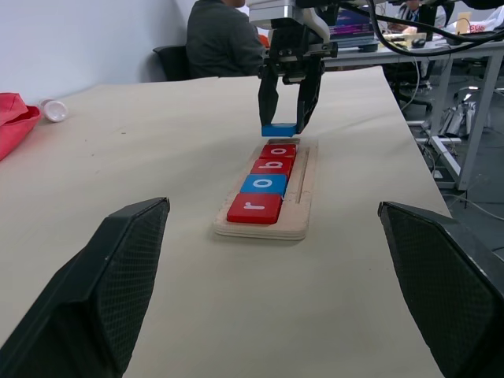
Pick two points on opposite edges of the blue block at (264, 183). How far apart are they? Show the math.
Real size ≈ 3.2 cm
Edge pixels: (244, 182), (285, 185)
Size in the image = sqrt((285 - 244)^2 + (185 - 182)^2) = 41 px
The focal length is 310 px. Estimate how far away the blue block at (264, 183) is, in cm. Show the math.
Depth = focal length * real size / size in the image = 310 * 3.2 / 41 = 24.2 cm
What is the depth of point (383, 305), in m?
0.132
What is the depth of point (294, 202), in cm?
21.4
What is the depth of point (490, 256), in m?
0.063
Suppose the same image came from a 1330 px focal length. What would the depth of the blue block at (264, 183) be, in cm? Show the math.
Depth = focal length * real size / size in the image = 1330 * 3.2 / 41 = 103.8 cm
